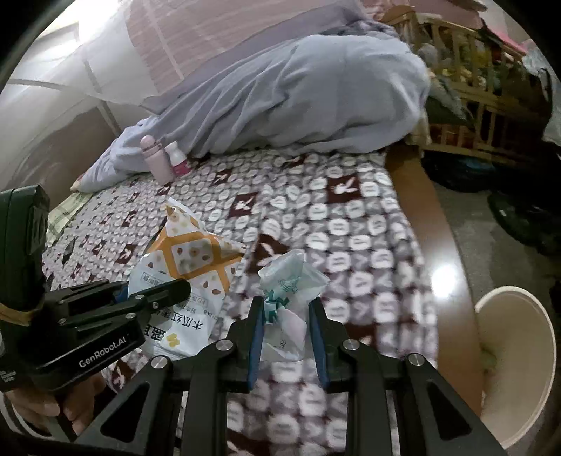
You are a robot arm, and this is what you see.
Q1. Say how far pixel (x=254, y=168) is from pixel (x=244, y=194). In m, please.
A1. Approx. 0.085 m.

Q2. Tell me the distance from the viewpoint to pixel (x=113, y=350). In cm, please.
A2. Approx. 7.4 cm.

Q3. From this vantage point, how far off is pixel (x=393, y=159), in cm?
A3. Approx. 31.7 cm.

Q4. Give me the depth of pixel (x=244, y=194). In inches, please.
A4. Approx. 14.9 in.

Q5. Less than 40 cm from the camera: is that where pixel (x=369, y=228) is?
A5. Yes.

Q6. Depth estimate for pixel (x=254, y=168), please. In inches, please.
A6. Approx. 16.9 in.

